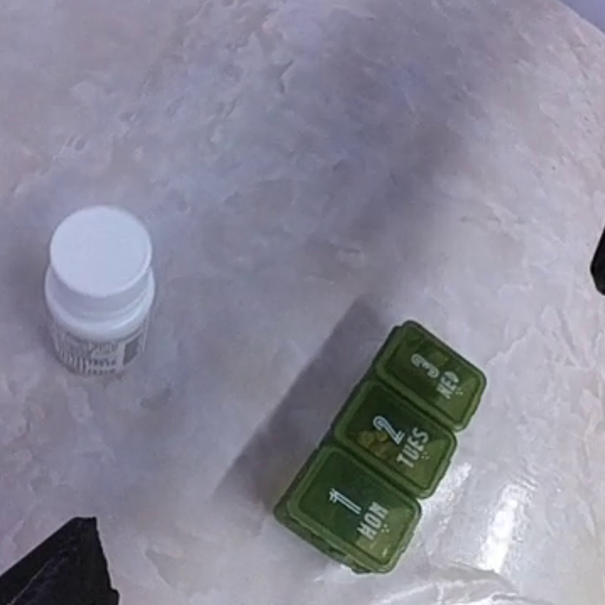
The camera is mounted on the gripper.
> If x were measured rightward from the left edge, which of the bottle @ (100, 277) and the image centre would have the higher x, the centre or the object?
the centre
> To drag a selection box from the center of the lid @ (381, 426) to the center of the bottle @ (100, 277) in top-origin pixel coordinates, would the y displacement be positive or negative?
negative
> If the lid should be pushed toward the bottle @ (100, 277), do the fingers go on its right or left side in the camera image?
right
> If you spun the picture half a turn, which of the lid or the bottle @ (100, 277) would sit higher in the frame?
the lid
